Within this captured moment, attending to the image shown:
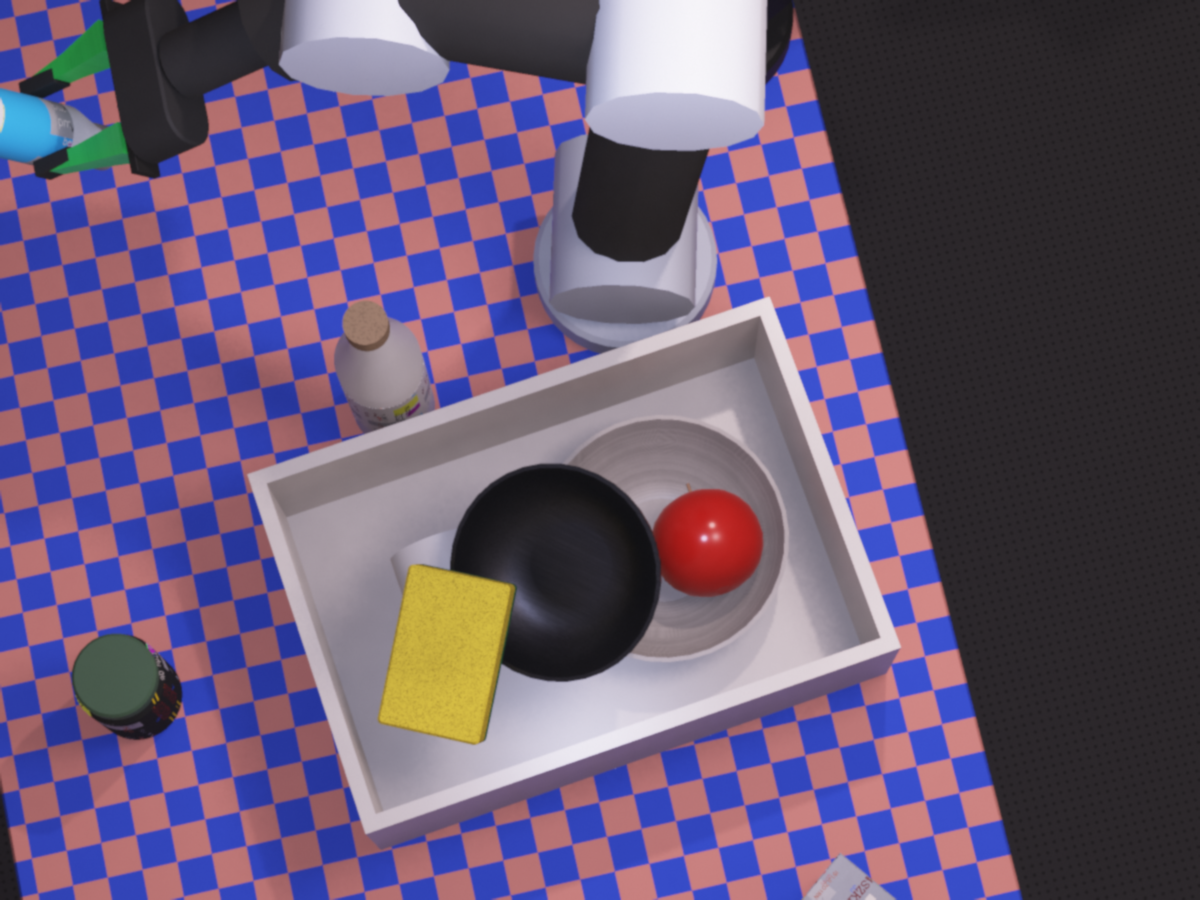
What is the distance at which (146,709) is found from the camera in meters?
2.02

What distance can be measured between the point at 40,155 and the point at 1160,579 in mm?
1294

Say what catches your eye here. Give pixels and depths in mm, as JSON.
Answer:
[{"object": "bottle", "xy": [40, 127], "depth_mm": 1877}, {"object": "bowl", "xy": [563, 568], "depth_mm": 2031}]

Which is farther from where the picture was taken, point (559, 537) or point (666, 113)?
point (559, 537)

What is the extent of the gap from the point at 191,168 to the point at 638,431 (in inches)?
15.61

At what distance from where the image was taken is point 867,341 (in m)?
2.16

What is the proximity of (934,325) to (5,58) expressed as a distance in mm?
1003

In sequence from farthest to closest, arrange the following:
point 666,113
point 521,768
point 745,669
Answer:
point 745,669 > point 521,768 > point 666,113

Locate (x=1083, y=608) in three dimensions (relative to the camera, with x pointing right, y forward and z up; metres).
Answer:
(0.455, 2.775, -0.149)

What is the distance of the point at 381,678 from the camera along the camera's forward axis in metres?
2.11

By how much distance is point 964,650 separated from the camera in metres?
2.77

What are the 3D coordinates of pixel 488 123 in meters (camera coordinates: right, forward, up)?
(-0.083, 2.201, 0.243)

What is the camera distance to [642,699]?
6.891ft

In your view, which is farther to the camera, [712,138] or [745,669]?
[745,669]

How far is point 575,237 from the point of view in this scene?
2032mm

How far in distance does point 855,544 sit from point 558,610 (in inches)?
8.25

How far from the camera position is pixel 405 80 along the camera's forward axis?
1.78m

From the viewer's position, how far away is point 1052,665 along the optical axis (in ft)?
9.07
